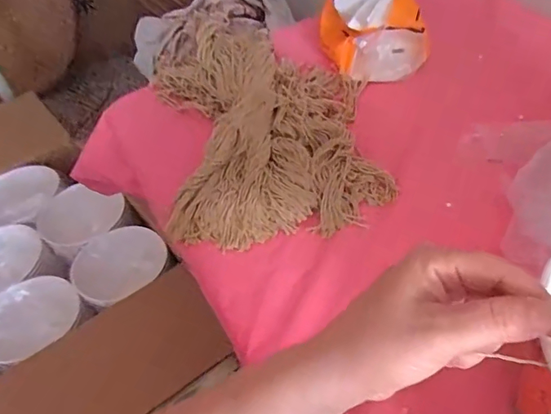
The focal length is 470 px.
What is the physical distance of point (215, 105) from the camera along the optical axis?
1.989ft

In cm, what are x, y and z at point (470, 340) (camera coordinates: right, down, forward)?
(8.4, 5.7, 18.7)

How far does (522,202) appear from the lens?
15.97 inches

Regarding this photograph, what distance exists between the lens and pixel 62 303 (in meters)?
0.891

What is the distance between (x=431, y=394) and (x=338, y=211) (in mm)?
200

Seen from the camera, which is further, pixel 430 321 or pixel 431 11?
pixel 431 11

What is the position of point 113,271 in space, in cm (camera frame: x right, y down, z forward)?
(-30.5, 12.8, 95.2)

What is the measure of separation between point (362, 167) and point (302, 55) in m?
0.277

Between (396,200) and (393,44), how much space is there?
0.238 metres

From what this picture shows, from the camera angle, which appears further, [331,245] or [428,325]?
[331,245]

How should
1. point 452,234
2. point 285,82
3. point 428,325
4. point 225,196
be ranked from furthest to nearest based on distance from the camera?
1. point 285,82
2. point 225,196
3. point 452,234
4. point 428,325

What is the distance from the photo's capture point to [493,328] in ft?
0.601

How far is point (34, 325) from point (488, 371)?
2.677 feet

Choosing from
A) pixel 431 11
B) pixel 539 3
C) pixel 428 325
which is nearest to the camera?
pixel 428 325

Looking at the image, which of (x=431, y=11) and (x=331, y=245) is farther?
(x=431, y=11)

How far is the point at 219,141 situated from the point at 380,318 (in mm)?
342

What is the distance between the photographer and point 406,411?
31.9 cm

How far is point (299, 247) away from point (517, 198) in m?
0.211

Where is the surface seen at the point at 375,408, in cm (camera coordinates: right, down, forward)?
(7.3, 14.9, 32.6)

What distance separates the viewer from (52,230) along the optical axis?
1048mm

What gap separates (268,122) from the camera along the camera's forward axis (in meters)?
0.528

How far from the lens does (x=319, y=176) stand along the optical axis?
471mm

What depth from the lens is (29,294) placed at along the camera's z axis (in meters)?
0.892
